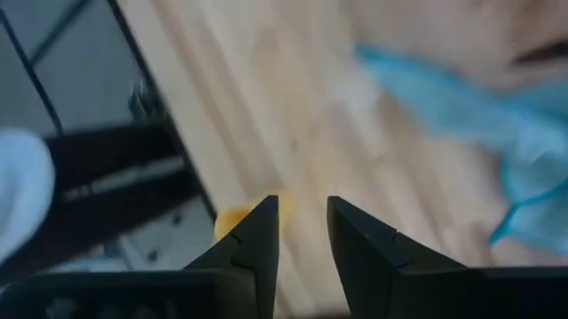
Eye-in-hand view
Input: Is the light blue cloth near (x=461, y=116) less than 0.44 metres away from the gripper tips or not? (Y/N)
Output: Y
